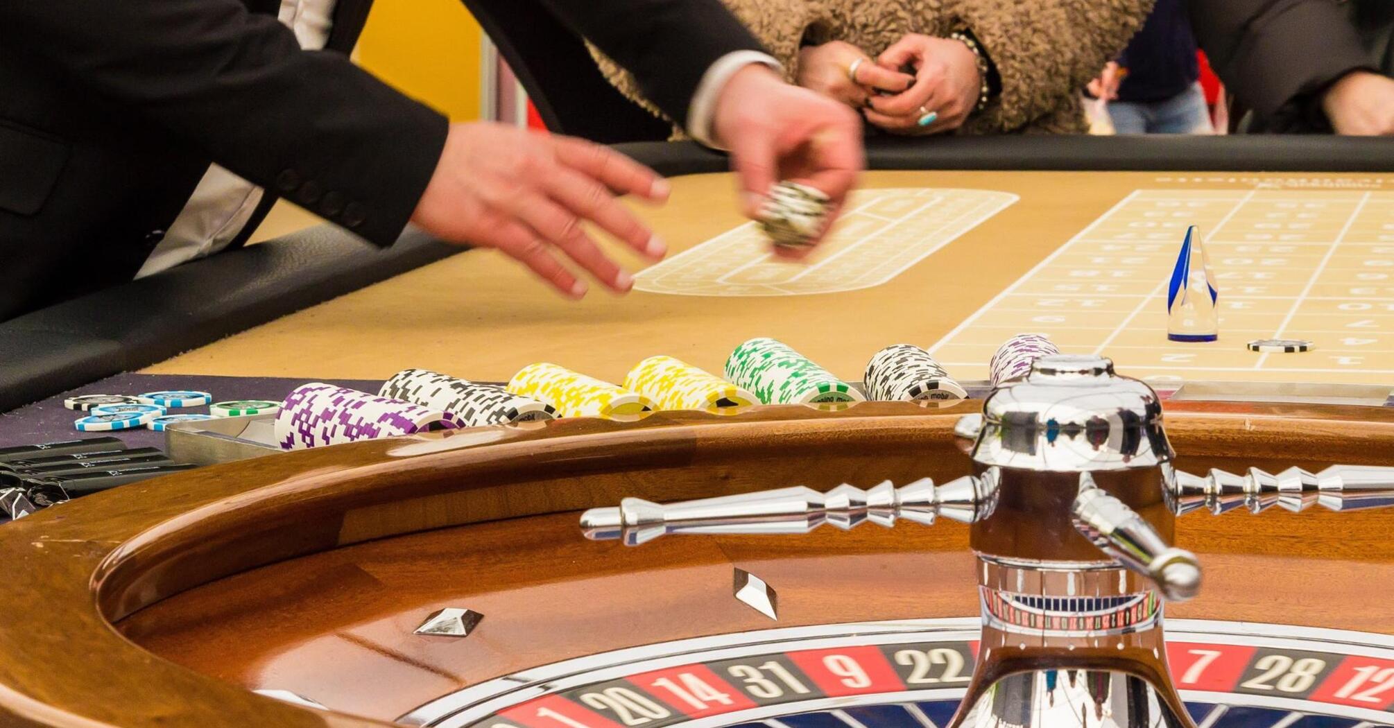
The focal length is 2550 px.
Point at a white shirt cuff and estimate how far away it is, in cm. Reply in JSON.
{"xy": [716, 88], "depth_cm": 190.2}
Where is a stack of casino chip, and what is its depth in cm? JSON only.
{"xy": [465, 399], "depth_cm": 131.7}
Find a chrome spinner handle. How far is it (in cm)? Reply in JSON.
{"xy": [796, 511], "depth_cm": 92.8}
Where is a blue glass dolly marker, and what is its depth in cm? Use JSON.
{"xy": [1192, 295], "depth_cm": 174.3}
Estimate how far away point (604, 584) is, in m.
1.124
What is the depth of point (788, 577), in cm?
113.9
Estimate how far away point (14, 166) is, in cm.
191.8
